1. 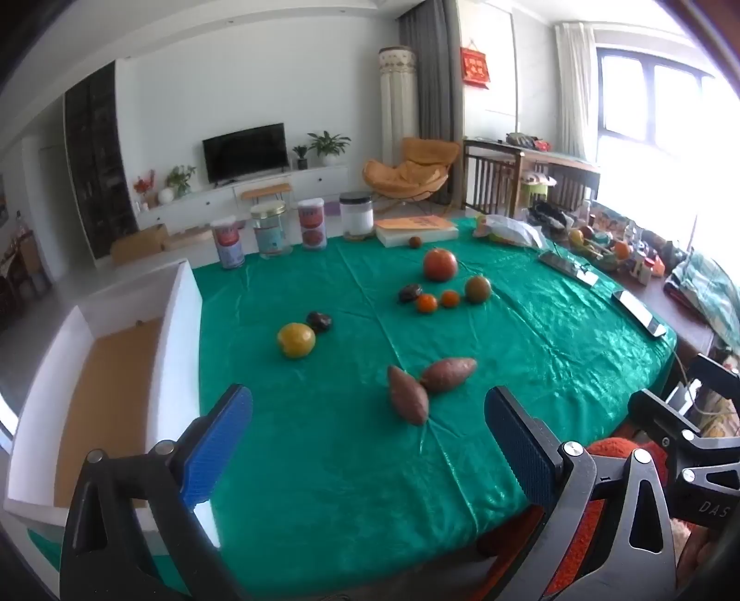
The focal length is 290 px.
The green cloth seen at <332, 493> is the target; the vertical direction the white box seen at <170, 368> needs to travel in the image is down.
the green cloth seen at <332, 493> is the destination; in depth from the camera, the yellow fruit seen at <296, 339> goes closer
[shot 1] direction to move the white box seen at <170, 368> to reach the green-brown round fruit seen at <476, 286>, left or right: right
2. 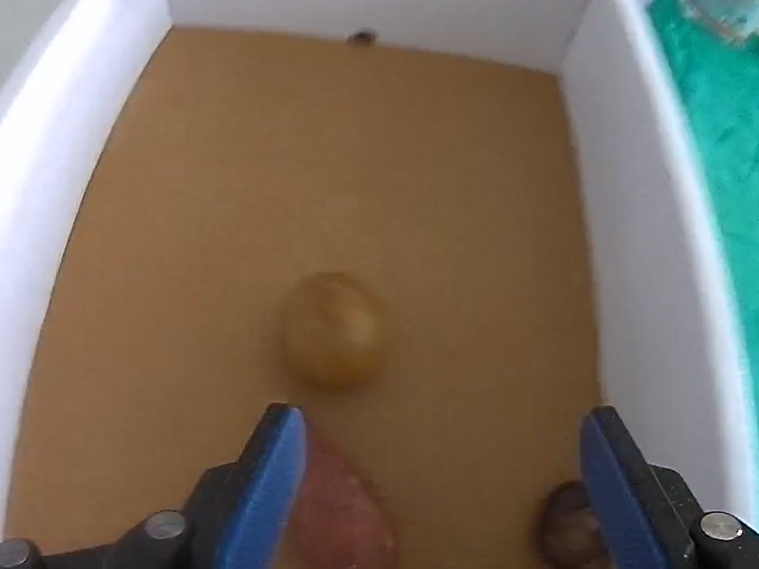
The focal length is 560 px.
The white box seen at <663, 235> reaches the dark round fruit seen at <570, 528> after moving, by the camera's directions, 4.1 centimetres to the left, 12.1 centimetres down and 1.6 centimetres back.
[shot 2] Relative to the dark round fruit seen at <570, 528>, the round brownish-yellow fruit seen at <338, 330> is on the left in the image.
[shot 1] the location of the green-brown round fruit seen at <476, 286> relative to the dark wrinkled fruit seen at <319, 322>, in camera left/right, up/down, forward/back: 25.9 centimetres to the right, 5.8 centimetres up and 4.5 centimetres forward
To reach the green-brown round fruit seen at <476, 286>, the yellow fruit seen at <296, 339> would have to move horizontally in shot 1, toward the right.
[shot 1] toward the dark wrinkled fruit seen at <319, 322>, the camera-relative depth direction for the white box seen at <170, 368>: farther
